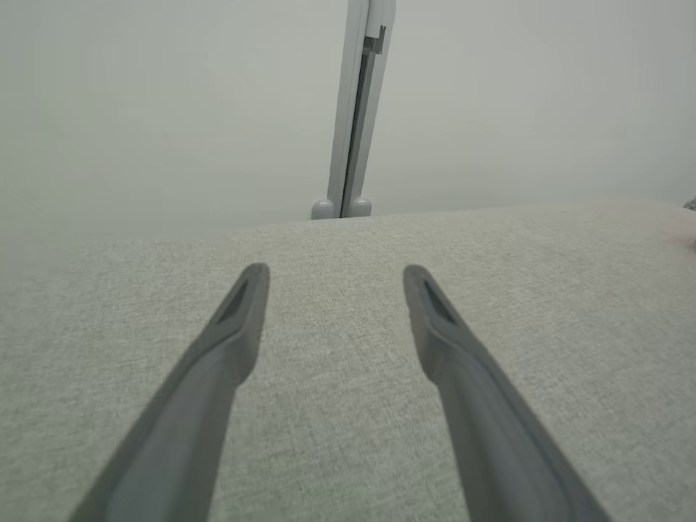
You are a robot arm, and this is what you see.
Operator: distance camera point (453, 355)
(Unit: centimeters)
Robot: 7 cm
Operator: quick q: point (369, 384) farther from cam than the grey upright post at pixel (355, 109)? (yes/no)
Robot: no
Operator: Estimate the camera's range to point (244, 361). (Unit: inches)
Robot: 3 in
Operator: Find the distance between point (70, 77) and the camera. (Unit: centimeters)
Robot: 39 cm
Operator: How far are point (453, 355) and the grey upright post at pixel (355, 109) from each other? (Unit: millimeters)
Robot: 535 mm
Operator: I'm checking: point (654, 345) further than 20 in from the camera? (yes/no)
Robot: no
